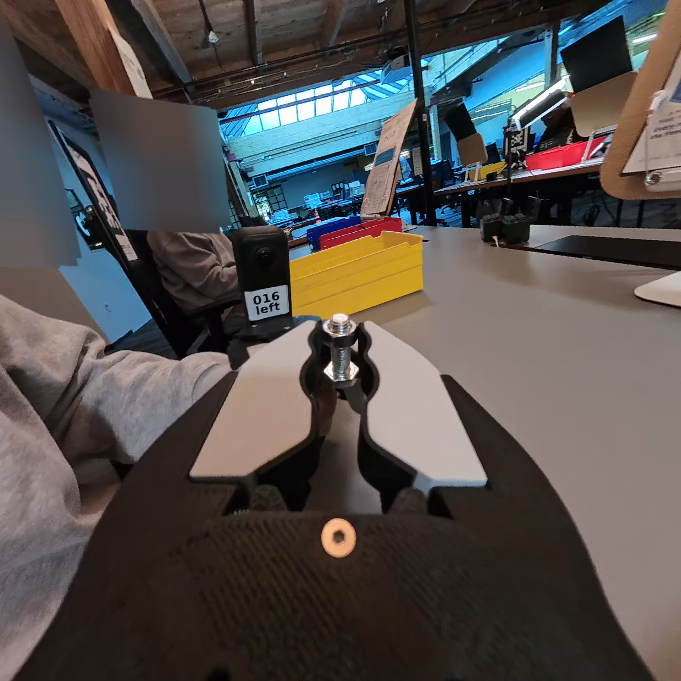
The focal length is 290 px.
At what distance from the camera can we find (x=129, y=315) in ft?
13.660

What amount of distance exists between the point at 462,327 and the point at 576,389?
16.7cm

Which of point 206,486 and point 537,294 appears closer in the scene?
point 206,486

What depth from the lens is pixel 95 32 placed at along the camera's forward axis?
1.337 meters

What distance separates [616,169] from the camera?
33.4cm

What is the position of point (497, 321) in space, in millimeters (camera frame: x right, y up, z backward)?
(219, 27, -399)

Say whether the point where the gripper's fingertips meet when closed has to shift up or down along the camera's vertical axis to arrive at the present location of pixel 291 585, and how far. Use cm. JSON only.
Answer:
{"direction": "down", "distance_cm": 4.5}

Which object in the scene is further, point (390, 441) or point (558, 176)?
point (558, 176)

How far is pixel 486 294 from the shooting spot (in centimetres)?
48.6

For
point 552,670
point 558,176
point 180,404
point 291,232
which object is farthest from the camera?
point 291,232

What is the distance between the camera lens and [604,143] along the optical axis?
1717mm

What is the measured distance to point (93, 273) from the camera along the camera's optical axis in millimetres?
3740

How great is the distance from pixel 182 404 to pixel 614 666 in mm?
327

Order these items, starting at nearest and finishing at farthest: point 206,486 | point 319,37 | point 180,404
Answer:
point 206,486 < point 180,404 < point 319,37

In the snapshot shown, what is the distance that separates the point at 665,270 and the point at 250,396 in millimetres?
587

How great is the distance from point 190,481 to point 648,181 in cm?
46.1

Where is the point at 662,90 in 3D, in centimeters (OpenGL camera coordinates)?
(33.0, 25.6, -29.3)

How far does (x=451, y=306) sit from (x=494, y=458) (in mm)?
442

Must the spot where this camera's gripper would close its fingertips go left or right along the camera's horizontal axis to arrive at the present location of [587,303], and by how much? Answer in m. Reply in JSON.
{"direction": "right", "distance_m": 0.329}

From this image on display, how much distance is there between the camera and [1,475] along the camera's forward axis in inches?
7.62

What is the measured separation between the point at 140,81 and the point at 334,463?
7.246ft

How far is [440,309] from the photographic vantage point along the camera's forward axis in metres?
0.480

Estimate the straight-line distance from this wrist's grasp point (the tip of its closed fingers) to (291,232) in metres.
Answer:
2.221

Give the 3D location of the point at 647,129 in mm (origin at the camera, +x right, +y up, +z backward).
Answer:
(326, 223, -303)

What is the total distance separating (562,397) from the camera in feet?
0.845

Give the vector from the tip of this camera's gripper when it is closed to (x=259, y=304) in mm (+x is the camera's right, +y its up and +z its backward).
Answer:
(-73, 26, -115)

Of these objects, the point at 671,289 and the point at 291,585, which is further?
the point at 671,289
